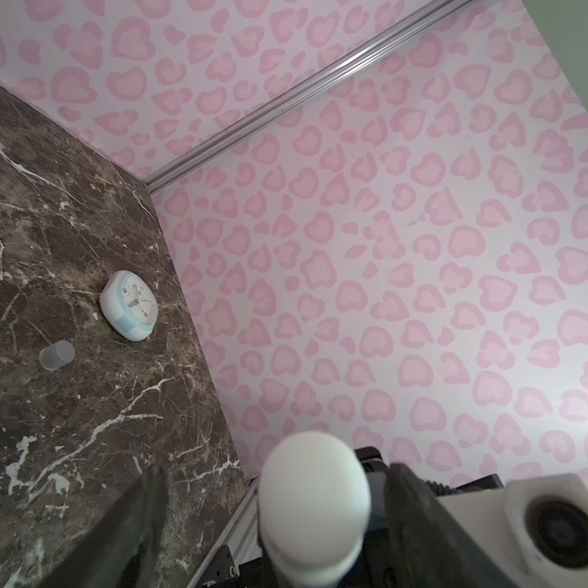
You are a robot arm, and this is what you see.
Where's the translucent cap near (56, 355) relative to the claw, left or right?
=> Should be left.
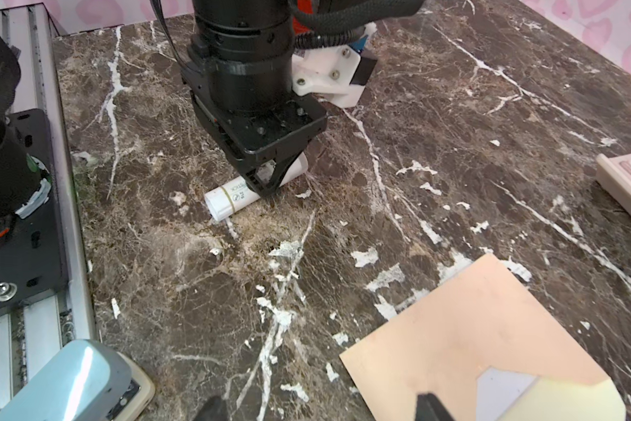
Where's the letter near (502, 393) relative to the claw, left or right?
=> Should be right.
